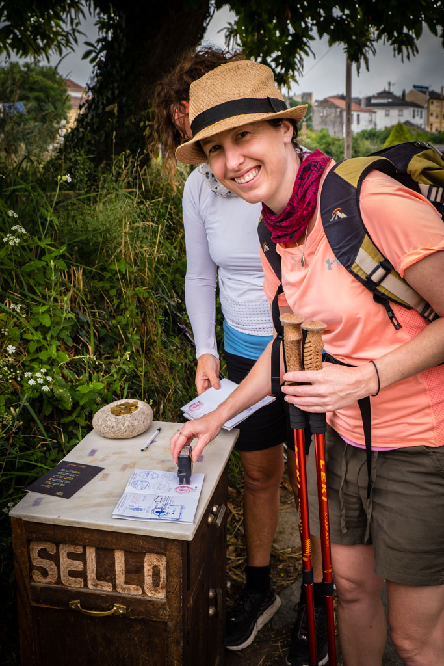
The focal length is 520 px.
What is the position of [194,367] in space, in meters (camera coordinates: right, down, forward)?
(-0.20, 0.25, 3.81)

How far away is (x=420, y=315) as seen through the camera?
1451 millimetres

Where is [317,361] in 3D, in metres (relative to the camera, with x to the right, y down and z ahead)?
(0.27, 0.08, 1.45)

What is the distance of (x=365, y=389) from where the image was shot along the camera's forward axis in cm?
143

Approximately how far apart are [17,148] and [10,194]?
1.10 m

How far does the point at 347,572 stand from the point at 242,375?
3.43 ft

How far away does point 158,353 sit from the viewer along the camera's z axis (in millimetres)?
3307

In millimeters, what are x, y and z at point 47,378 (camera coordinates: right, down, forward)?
(-821, 216, 2451)

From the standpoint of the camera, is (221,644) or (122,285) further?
(122,285)

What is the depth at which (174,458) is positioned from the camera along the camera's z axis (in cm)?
182

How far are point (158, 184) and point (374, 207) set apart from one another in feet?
12.6

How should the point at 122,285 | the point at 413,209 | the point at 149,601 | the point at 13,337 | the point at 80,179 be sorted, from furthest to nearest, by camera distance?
the point at 80,179
the point at 122,285
the point at 13,337
the point at 149,601
the point at 413,209

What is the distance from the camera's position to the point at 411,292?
4.64 feet

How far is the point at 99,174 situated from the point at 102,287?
1.78 metres

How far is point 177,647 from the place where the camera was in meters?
1.63

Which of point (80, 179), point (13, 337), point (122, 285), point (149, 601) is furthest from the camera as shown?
point (80, 179)

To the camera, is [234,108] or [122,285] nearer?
[234,108]

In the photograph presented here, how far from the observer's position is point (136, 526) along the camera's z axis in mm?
1536

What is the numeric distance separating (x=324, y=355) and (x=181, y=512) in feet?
2.22

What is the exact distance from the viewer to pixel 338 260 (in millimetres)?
1460

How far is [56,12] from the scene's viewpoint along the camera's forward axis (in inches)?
206

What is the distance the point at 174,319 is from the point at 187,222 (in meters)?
1.28

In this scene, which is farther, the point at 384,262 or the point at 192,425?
the point at 192,425
